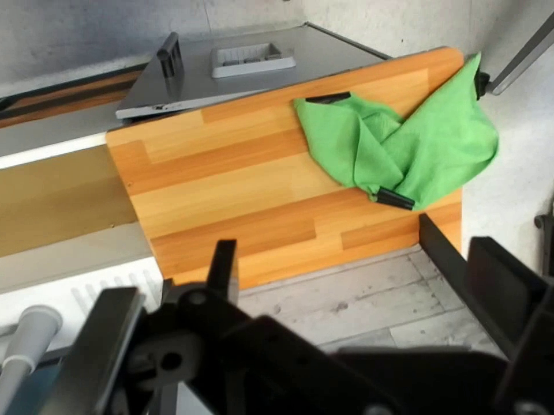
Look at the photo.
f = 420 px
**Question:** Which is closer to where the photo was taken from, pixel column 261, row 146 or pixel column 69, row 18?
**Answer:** Pixel column 261, row 146

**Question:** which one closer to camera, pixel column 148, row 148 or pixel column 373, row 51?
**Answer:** Pixel column 148, row 148

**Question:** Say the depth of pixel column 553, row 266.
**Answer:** ~126.6 centimeters

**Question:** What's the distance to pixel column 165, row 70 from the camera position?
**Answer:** ~60.2 centimeters

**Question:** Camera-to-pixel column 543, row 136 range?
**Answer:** ~119.7 centimeters

